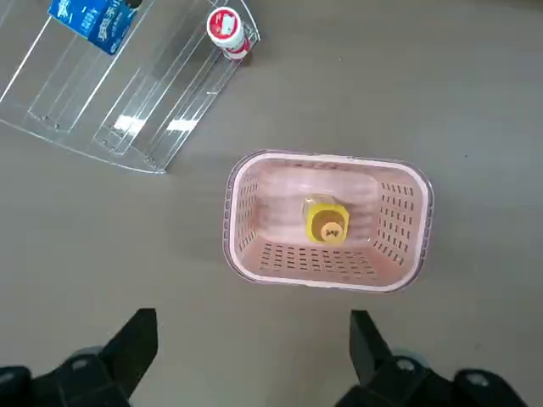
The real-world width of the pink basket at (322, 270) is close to 19.9 cm.
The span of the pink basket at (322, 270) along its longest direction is 30.0 cm.
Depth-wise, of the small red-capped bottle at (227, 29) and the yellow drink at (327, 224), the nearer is the yellow drink.
